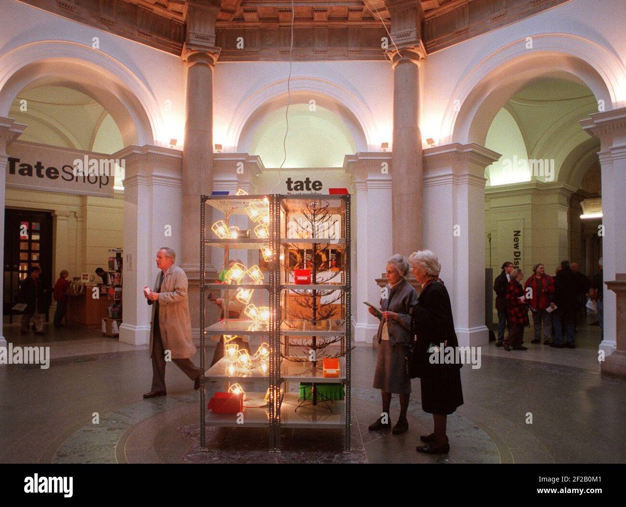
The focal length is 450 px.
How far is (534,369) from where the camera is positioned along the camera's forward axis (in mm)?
7082

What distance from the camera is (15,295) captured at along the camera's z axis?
12.9m

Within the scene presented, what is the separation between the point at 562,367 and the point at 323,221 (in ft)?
16.1

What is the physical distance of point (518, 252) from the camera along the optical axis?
44.6ft

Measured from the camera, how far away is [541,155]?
13445 mm

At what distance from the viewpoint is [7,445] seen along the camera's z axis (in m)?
4.00

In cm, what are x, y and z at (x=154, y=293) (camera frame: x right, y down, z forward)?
(-184, 47, 520)

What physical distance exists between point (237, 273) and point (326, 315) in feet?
3.65

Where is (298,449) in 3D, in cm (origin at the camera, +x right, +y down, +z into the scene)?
(-13, 174, 400)

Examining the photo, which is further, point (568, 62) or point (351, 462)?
point (568, 62)

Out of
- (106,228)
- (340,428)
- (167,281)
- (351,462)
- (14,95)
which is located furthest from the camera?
(106,228)

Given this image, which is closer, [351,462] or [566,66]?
[351,462]

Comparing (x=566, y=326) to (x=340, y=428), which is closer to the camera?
(x=340, y=428)

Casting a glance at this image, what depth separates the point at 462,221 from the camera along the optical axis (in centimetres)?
906

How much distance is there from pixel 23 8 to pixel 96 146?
23.2 ft

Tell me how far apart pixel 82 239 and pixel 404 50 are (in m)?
10.9

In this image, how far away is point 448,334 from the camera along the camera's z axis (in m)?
3.71

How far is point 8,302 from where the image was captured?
12.9 m

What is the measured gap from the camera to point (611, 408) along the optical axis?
5.16 meters

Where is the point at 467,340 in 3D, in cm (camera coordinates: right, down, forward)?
(304, 171, 880)

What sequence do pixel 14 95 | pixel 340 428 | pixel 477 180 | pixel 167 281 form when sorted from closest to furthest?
pixel 340 428 → pixel 167 281 → pixel 14 95 → pixel 477 180

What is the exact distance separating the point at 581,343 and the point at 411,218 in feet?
14.9

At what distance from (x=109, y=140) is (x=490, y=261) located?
513 inches
